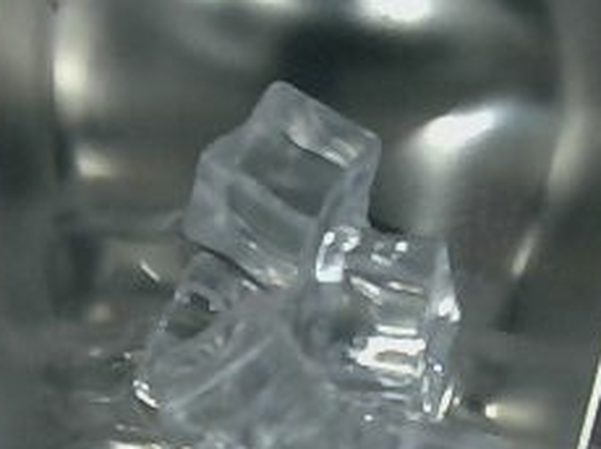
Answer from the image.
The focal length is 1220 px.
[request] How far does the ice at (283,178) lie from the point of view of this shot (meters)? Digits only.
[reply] 0.182
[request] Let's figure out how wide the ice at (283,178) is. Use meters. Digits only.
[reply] 0.023
